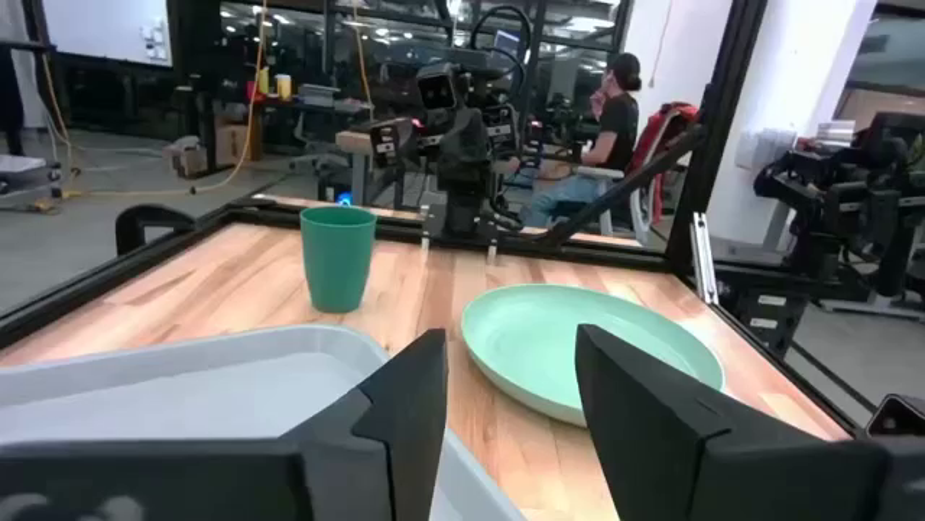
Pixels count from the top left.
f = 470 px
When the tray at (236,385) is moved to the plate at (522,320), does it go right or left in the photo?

right

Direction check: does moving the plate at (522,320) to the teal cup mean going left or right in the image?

left

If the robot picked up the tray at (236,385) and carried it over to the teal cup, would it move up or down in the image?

up

